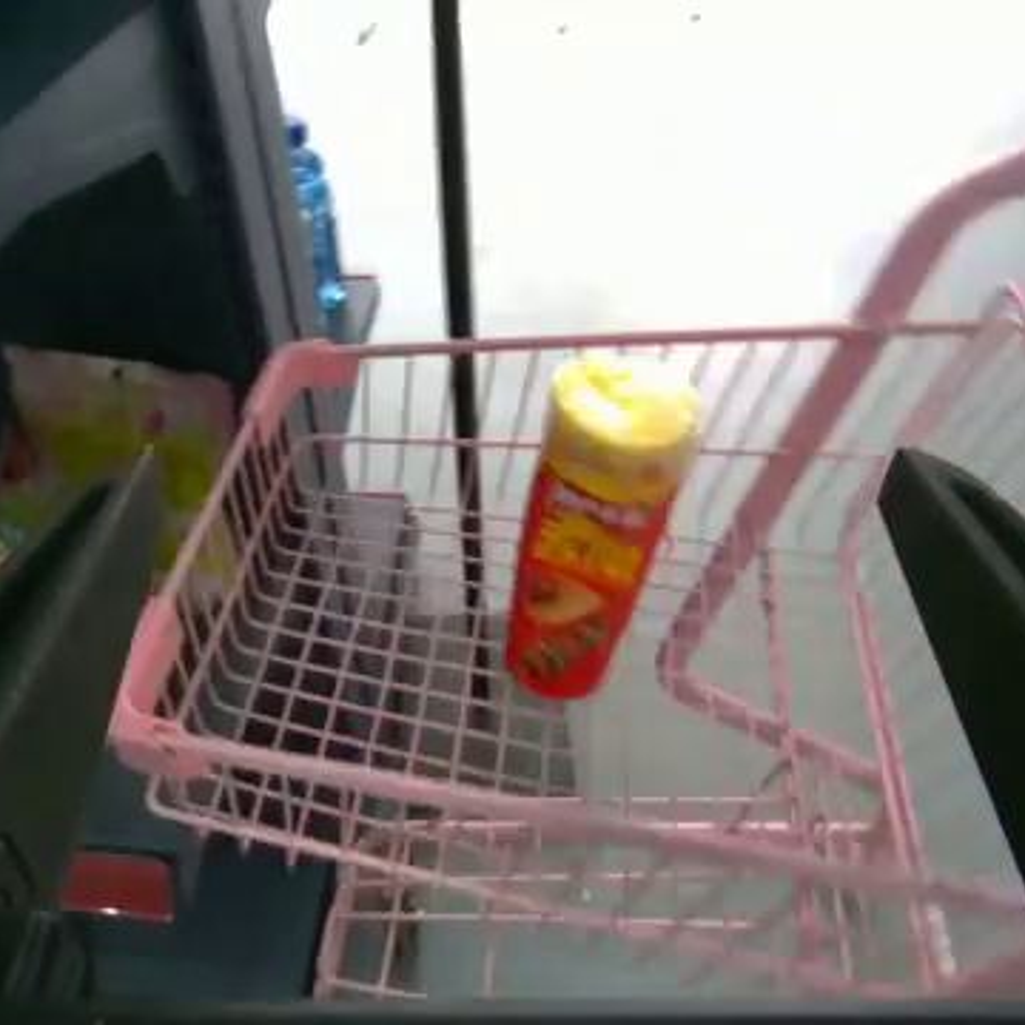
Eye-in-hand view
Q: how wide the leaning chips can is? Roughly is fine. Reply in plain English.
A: The width across the leaning chips can works out to 7 cm.
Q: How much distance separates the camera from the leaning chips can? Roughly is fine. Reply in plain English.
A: In this image, the depth of the leaning chips can is roughly 47 cm.
